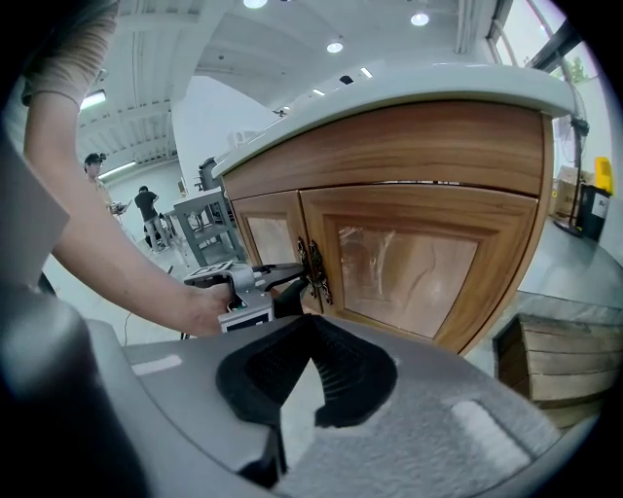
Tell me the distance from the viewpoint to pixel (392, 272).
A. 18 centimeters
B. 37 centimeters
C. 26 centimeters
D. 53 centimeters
A
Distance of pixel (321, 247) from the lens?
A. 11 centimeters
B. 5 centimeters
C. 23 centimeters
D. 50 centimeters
C
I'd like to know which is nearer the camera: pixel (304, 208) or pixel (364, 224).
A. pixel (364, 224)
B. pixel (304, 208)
A
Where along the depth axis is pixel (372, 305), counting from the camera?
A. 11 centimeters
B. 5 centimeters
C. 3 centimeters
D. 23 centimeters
D
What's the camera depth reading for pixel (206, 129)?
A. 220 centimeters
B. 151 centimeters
A
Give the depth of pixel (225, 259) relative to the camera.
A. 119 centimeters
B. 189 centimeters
A
